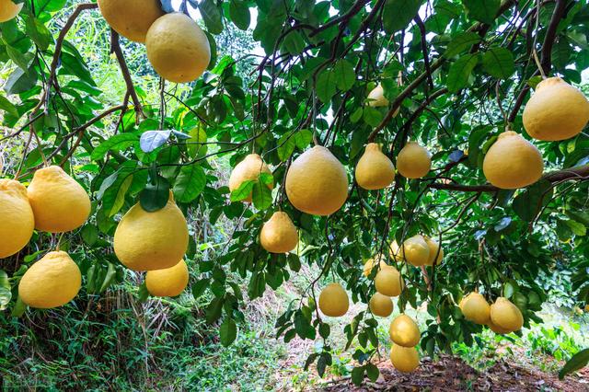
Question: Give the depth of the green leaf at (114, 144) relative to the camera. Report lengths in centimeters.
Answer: 88.2 cm

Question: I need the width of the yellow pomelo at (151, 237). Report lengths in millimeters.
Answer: 153 mm

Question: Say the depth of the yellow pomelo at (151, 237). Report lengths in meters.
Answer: 0.826 m

